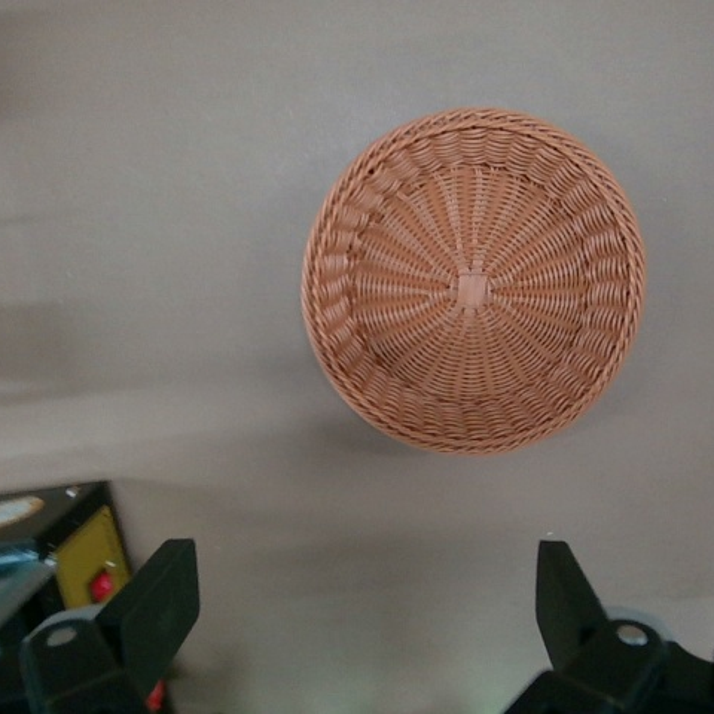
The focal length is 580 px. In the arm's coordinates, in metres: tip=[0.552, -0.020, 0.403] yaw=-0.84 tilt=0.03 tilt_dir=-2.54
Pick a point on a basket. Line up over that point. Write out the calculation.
Basket: at (472, 280)
Spot straight below the gripper: (400, 341)
Offset right in the picture ~ 0.067 m
Offset up in the picture ~ 0.055 m
Picture right, in the arm's axes = (cos(yaw), sin(yaw)) = (cos(-0.84), sin(-0.84)) = (0.667, -0.745)
Picture up, in the arm's axes = (-sin(yaw), cos(yaw)) = (0.745, 0.667)
Move = offset right * picture right + offset up * picture up = 0.067 * (0.667, -0.745) + 0.055 * (0.745, 0.667) = (0.086, -0.013) m
Goal = tip + move = (0.552, -0.020) + (0.086, -0.013) = (0.638, -0.033) m
Distance to move = sqrt(0.086**2 + (-0.013)**2) = 0.087 m
Lined up to begin with (within 0.02 m)? 0.087 >= 0.02, so no
